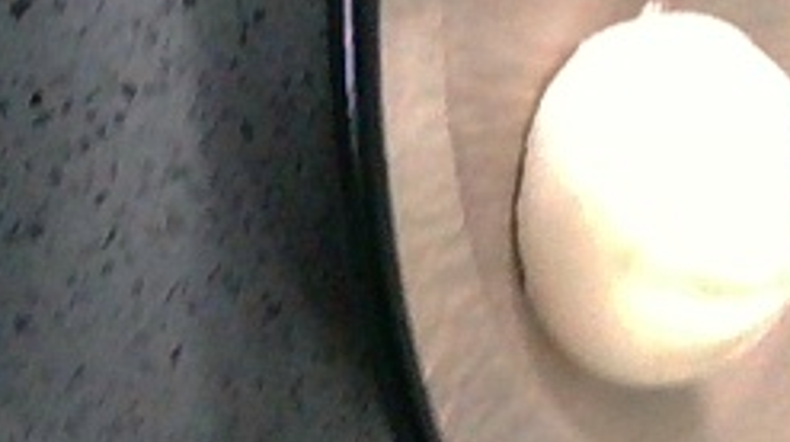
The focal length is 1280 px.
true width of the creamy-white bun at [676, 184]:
5 cm
